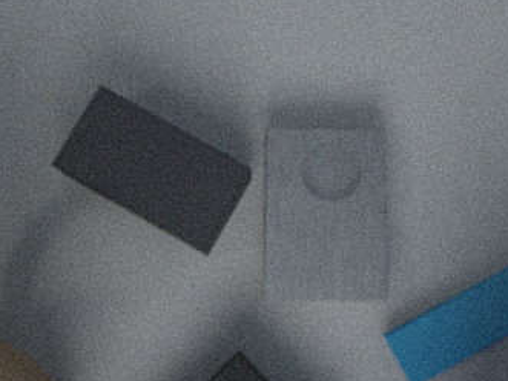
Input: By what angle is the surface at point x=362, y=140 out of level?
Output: Approximately 0°.
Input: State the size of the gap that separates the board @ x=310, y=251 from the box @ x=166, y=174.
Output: Approximately 0.5 cm.
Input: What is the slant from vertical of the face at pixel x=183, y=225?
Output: Approximately 89°.
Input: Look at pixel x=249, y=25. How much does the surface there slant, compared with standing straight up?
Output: Approximately 90°.
